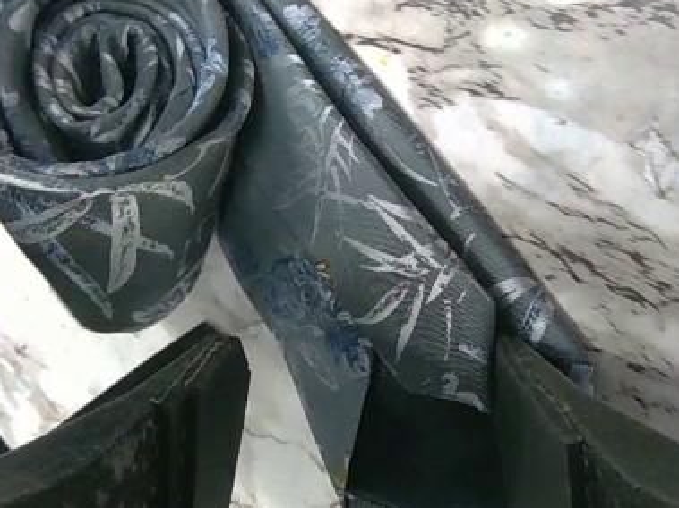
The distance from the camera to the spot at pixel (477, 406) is 0.149 meters.
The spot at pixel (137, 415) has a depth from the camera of 0.100 meters.
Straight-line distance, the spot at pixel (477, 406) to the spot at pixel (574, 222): 0.045 meters.
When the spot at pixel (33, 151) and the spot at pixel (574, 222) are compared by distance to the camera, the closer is the spot at pixel (574, 222).
